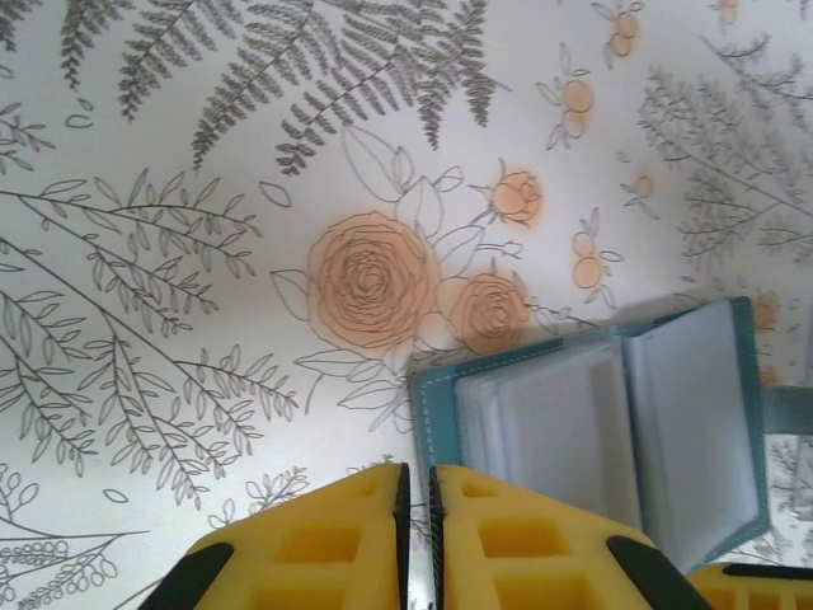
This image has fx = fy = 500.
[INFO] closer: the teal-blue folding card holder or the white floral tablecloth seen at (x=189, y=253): The white floral tablecloth.
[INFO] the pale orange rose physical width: 3.9 centimeters.
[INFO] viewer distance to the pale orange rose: 14.3 centimeters.
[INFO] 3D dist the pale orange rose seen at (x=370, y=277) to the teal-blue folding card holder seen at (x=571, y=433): 8.0 centimeters.
